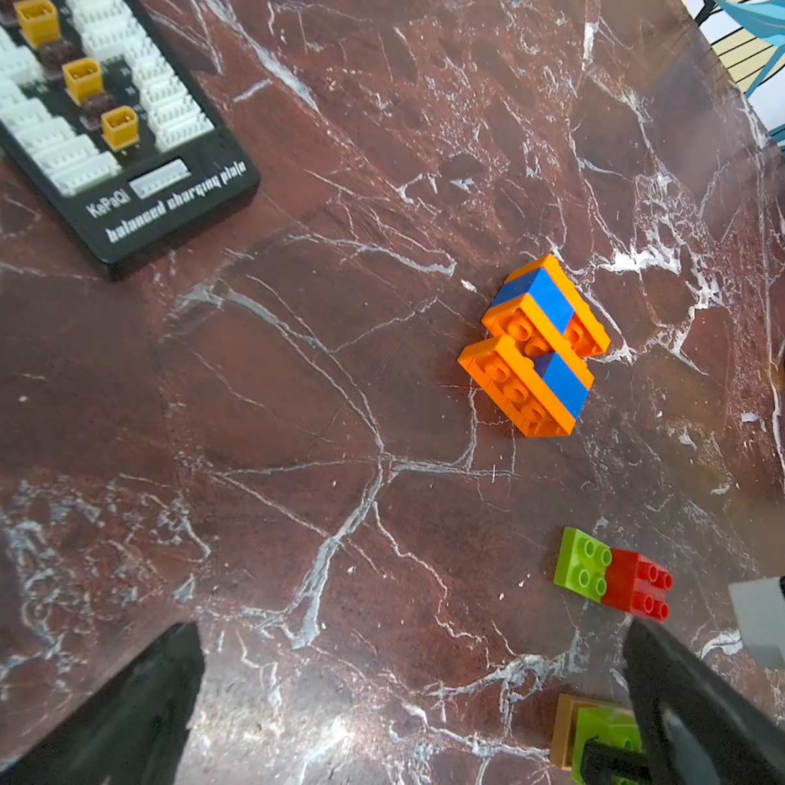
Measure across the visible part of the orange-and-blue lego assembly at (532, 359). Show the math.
Physical size ≈ 7.3 cm
Opposite edges: (491, 397), (589, 310)
Apparent size = √((589 − 491)² + (397 − 310)²) = 131 px
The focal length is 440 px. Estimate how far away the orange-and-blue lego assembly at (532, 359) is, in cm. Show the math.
Distance = focal length × physical size ÷ apparent size = 440 × 7.3 ÷ 131 = 24.5 cm
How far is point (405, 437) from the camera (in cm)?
21.5
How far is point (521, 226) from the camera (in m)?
0.275
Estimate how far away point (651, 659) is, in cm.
8.4
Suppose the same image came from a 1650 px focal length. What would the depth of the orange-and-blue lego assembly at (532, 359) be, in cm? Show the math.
Distance = focal length × physical size ÷ apparent size = 1650 × 7.3 ÷ 131 = 91.9 cm
